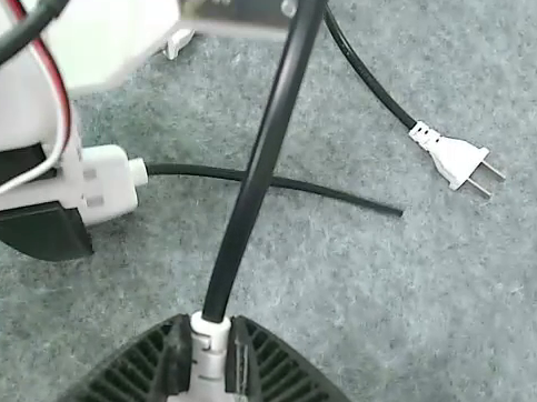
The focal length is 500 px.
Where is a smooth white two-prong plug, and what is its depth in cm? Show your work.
Pixel: (458, 159)
Edge pixels: (447, 179), (463, 140)
Size in the image = √((463 - 447)² + (179 - 140)²) = 42 px
Real size ≈ 2.1 cm
Distance from the camera = focal length × real size / size in the image = 500 × 2.1 / 42 = 25.0 cm
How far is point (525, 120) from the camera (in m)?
0.281
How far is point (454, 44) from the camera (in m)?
0.286
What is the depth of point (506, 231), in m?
0.265
